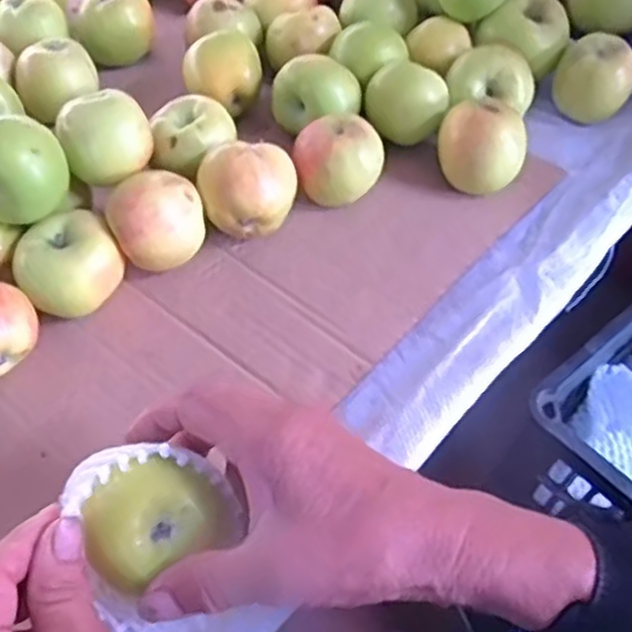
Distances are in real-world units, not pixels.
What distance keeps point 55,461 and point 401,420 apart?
205 millimetres

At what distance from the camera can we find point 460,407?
0.434 m

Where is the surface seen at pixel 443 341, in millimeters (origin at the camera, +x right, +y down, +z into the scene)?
(80, 17, 473)

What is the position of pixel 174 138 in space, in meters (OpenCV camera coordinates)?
(-0.097, -0.120, 0.508)

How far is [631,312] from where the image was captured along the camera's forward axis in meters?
0.638

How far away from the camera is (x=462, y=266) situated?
50.7 centimetres

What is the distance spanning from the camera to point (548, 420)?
584 millimetres

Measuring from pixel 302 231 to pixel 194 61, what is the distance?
16.3 cm

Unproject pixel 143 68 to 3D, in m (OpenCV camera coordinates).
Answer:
(-0.148, -0.210, 0.644)

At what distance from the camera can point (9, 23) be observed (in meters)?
0.599

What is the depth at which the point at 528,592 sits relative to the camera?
26.9cm

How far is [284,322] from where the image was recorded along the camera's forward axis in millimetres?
478

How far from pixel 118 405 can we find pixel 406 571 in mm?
236

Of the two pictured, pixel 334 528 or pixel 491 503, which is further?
pixel 491 503

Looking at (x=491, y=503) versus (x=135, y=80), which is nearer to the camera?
(x=491, y=503)

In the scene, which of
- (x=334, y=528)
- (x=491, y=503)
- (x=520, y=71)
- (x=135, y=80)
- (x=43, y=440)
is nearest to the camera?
(x=334, y=528)

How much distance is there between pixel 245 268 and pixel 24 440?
7.18 inches

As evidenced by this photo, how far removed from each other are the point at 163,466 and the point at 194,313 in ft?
0.620

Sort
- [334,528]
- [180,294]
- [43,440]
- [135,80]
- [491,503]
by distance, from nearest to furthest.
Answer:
1. [334,528]
2. [491,503]
3. [43,440]
4. [180,294]
5. [135,80]

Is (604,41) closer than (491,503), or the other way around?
(491,503)

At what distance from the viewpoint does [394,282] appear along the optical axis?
497 mm

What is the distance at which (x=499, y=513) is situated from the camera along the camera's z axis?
0.294 meters

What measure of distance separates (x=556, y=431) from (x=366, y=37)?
1.079 feet
